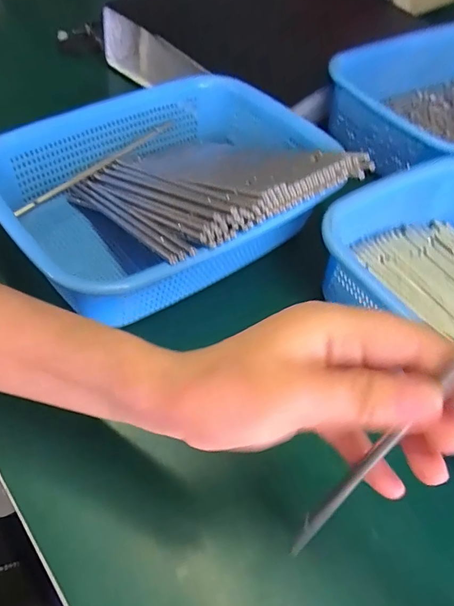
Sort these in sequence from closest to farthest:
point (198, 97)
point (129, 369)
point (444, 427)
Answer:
point (444, 427)
point (129, 369)
point (198, 97)

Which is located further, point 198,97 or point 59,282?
point 198,97

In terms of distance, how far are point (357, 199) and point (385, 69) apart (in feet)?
0.926

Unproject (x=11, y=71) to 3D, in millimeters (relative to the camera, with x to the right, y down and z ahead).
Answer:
(-347, -364, 680)

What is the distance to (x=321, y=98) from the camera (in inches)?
20.74

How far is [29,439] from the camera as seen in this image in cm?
26.8

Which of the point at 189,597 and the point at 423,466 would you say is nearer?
the point at 423,466

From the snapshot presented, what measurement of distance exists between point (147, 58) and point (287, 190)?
14.90 inches

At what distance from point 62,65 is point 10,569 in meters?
0.690

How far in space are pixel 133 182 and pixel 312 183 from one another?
17.6 centimetres

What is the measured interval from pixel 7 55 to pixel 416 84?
23.44 inches

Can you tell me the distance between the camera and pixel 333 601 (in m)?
0.276

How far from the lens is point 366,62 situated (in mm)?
535

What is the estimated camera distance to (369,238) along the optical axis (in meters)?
0.405

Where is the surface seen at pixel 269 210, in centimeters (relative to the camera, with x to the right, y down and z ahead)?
(2.9, -6.7, 33.5)

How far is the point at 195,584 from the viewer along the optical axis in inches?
10.99

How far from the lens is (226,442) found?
0.173 m

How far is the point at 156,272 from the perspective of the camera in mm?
289

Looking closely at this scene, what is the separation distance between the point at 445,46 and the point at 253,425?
60.5cm

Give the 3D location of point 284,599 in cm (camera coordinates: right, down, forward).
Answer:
(3.9, 20.5, 27.8)

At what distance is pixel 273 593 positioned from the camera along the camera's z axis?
0.280 metres

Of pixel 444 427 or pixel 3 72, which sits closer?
pixel 444 427

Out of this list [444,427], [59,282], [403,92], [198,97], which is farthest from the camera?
[403,92]
